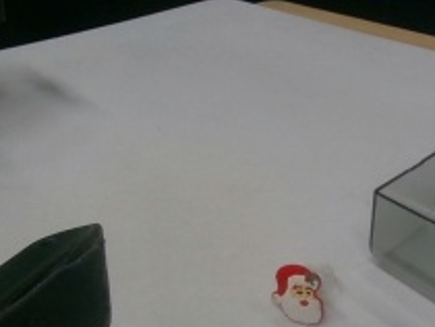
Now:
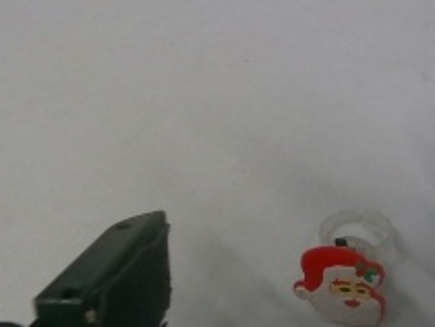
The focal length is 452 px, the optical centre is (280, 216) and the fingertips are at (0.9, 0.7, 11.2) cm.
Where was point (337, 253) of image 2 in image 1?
[295, 267]
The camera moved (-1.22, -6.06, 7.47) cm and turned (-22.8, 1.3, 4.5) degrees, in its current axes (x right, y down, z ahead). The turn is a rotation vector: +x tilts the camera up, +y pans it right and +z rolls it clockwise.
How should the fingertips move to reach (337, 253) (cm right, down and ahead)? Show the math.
Same point in image 1: (295, 267)
Lens distortion: small
Without the rotation = (295, 267) rotated by (22.8, -1.3, -4.5) degrees = (282, 83)
Disparity in y = 83 - 253 = -170 px
Pixels from centre = 83 - 216 = -133 px
Depth = (focal length * move down - pixels from centre * move ahead) / disparity = (452 * (-6.06) - (-133) * 7.47) / (-170) = (-2739.12 - (-993.51)) / (-170) = -1745.61 / (-170) = 10.3 cm
Right of the camera = (x - centre x) * depth / focal length = (337 - 280) * 10.3 / 452 = 1.3 cm
Down from the camera = (y - centre y) * depth / focal length = (253 - 216) * 10.3 / 452 = 0.8 cm
From the fingertips = (right, down, depth) - fingertips = (1.3, 0.8, 10.3) - (0.9, 0.7, 11.2) = (0.4, 0.1, -0.9) cm
Between the fingers? yes
